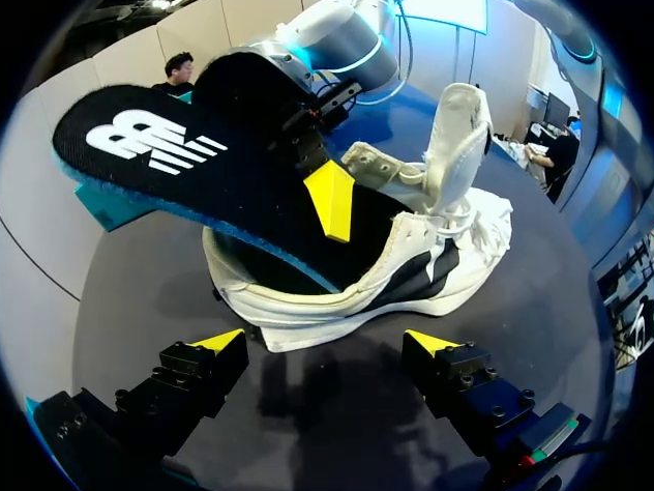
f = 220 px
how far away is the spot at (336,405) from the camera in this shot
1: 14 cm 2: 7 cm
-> 1
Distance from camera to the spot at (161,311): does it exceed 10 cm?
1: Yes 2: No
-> 1
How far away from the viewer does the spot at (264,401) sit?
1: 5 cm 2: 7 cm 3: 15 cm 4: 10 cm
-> 3
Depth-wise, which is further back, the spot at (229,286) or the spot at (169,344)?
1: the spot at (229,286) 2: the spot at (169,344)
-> 2
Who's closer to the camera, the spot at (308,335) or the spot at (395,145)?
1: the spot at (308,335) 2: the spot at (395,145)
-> 1
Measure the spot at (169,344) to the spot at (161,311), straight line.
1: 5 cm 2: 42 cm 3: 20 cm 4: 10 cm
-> 1
